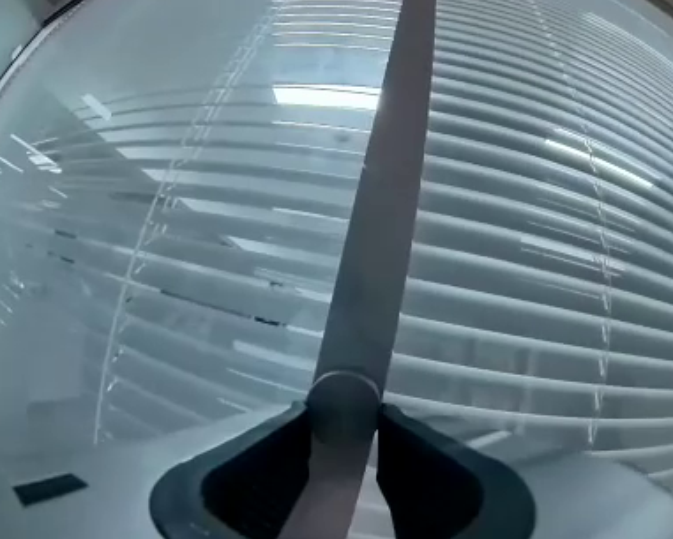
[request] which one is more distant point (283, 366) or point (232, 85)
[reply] It would be point (232, 85).
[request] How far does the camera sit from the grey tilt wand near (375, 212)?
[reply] Roughly 127 mm.
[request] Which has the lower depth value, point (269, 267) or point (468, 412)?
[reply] I'd say point (468, 412).
